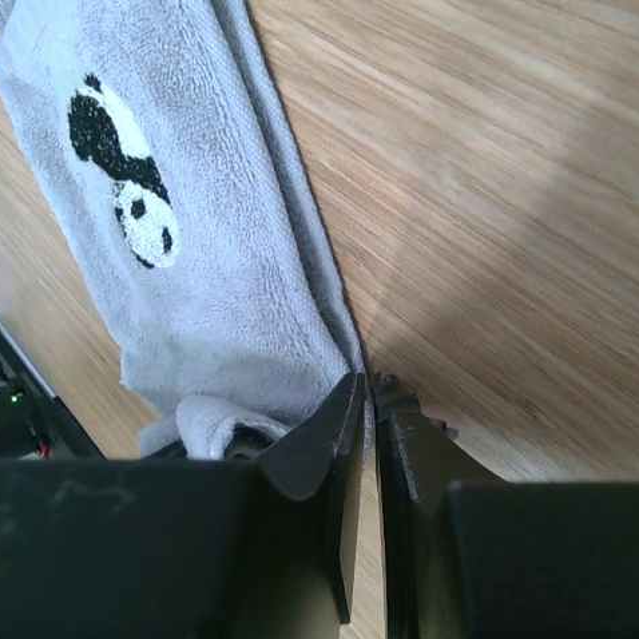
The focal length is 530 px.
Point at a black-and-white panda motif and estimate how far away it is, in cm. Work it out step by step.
Location: (106, 137)
Edge pixels: (79, 88), (175, 257)
Span in the image = √((175 - 79)² + (257 - 88)²) = 194 px
Actual span ≈ 6.6 cm
Distance = focal length · actual span / span in the image = 530 · 6.6 / 194 = 18.0 cm
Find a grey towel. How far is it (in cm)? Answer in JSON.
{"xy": [154, 137], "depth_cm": 16.0}
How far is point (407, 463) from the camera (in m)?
0.083
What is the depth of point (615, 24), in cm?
8.5
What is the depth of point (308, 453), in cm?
8.7
